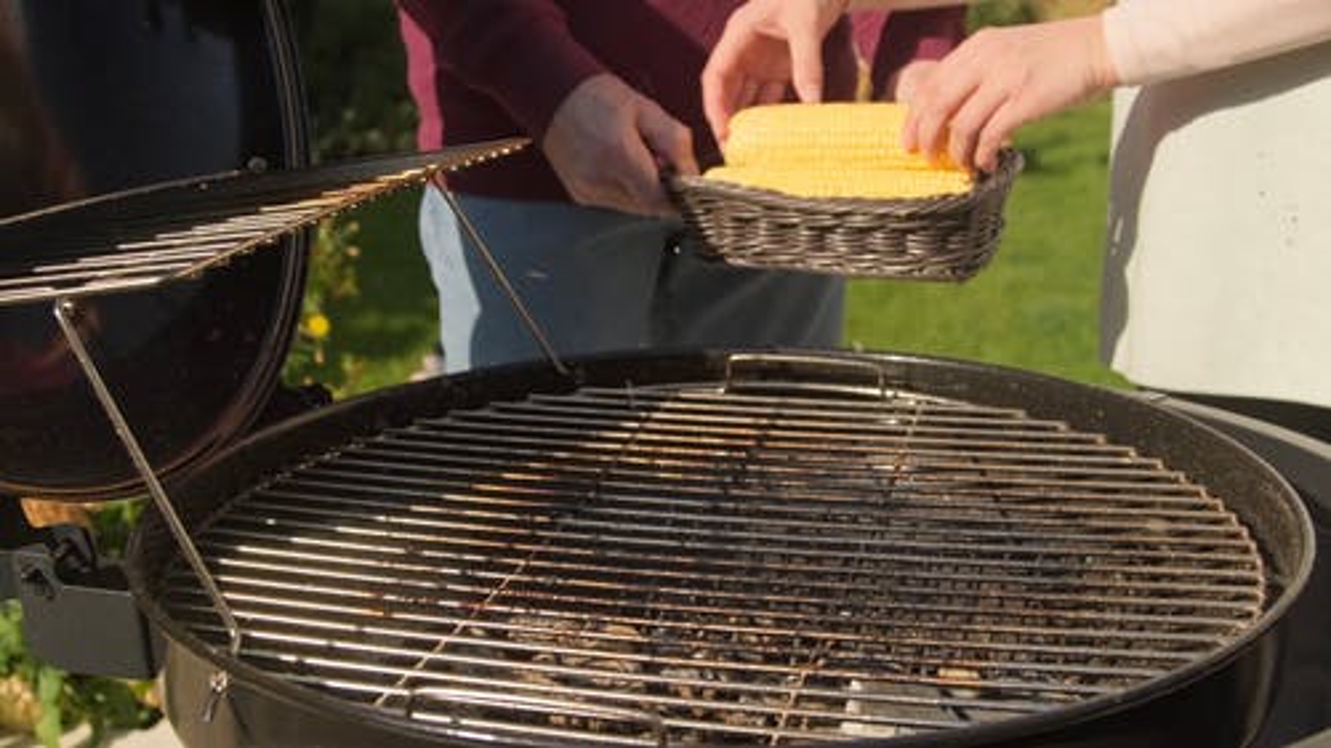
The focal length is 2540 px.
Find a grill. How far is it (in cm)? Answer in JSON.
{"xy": [728, 565], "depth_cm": 145.7}
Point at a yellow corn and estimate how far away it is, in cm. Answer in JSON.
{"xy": [847, 182], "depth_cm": 165.0}
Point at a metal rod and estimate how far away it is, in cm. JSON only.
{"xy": [145, 469], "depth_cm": 128.6}
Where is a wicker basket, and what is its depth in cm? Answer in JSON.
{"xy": [850, 227], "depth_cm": 162.8}
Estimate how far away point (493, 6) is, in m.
1.825
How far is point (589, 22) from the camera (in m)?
1.921
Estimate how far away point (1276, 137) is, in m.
1.567
